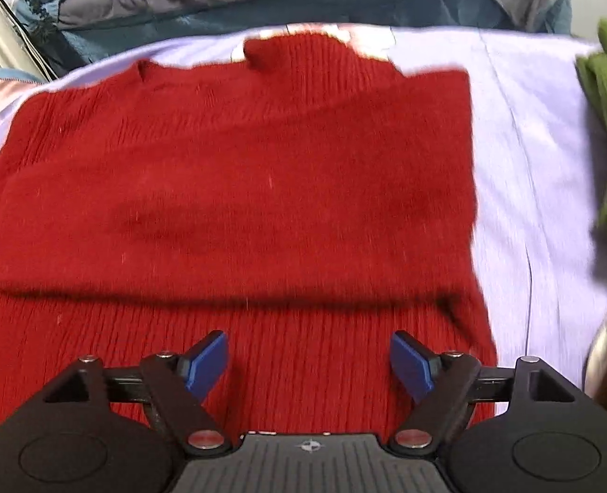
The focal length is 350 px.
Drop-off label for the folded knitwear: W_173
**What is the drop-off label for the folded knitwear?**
The folded knitwear's drop-off label is W_173.

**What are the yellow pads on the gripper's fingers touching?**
The pads are blue, and they appear over the red knit.

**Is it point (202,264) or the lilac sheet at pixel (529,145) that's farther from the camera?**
the lilac sheet at pixel (529,145)

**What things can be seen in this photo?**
A red knitted garment, a pale purple sheet, a black gripper, something green at the right edge, and grey-blue fabric at the back.

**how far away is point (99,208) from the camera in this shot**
~8.7 in

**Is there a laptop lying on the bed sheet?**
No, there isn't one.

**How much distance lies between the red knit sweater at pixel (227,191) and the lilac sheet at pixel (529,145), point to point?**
~9.3 in

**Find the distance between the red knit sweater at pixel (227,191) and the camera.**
~8.6 in

